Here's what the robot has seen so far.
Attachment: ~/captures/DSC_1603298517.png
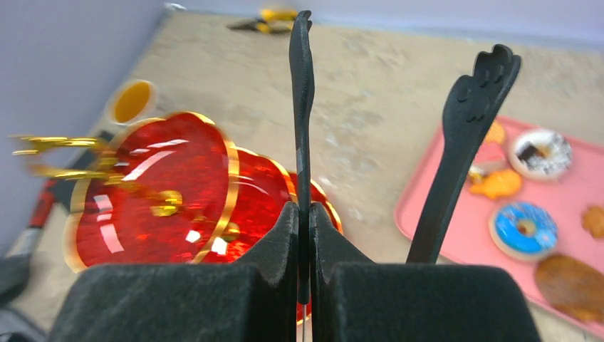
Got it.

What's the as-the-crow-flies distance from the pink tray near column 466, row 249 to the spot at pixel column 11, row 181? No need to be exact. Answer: Approx. 815 millimetres.
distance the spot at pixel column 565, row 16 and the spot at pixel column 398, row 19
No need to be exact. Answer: Approx. 250 millimetres.
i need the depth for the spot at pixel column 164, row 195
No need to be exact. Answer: Approx. 267 millimetres.
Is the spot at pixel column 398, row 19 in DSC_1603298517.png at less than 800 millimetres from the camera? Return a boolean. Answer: True
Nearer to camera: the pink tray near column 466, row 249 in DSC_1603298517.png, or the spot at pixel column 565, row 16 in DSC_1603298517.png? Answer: The pink tray near column 466, row 249 in DSC_1603298517.png.
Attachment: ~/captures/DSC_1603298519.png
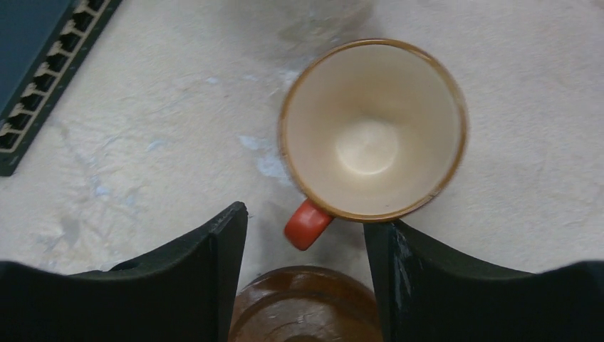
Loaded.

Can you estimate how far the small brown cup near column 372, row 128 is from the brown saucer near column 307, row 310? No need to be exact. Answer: Approx. 101 millimetres.
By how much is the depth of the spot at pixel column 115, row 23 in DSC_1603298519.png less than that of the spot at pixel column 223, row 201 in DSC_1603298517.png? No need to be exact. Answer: 46 millimetres.
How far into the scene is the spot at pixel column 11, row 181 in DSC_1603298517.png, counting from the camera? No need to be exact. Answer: Approx. 599 millimetres.
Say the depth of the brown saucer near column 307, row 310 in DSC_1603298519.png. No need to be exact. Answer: Approx. 158 millimetres.
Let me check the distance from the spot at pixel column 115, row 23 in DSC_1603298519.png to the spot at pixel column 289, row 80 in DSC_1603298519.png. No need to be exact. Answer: Approx. 119 millimetres.
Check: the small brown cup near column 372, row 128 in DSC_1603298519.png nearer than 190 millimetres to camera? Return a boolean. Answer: True
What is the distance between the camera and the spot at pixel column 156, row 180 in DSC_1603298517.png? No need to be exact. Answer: Approx. 276 millimetres.
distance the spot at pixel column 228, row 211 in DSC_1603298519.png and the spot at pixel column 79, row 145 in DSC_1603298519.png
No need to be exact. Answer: Approx. 135 millimetres.
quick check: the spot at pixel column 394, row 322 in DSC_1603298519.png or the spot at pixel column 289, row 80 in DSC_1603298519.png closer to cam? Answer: The spot at pixel column 394, row 322 in DSC_1603298519.png.
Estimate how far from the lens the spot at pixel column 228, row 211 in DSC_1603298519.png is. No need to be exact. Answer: Approx. 126 millimetres.
